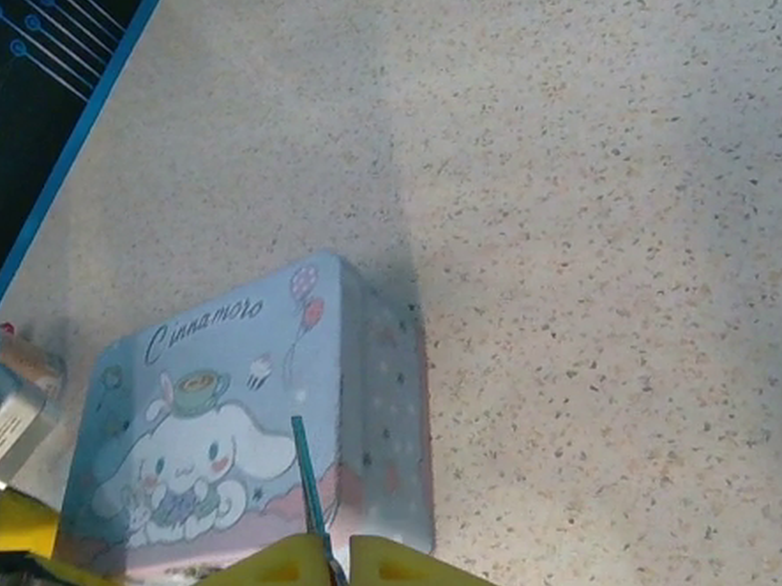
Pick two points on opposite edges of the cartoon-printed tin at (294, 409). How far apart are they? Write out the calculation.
True size ~ 17.9 cm
Edge pixels: (80, 432), (426, 396)
Size in pixels = sqrt((426 - 80)**2 + (432 - 396)**2) = 348 px
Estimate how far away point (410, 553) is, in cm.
8.3
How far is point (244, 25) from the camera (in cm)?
64.9
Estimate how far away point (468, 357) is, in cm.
32.7
